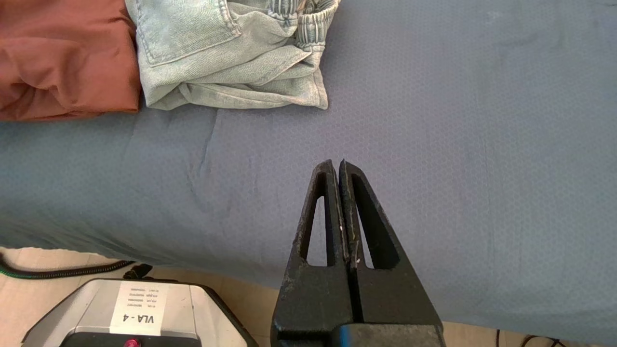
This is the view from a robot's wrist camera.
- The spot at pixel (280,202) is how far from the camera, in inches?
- The spot at pixel (280,202) sits about 18.5 inches away.
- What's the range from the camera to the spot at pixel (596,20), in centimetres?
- Somewhere near 60.5 centimetres.
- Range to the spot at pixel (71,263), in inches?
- Somewhere near 42.1 inches.
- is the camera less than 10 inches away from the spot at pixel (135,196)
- no
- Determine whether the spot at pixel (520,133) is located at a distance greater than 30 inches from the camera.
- no
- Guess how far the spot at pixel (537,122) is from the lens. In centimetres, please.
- I'd say 52.5 centimetres.
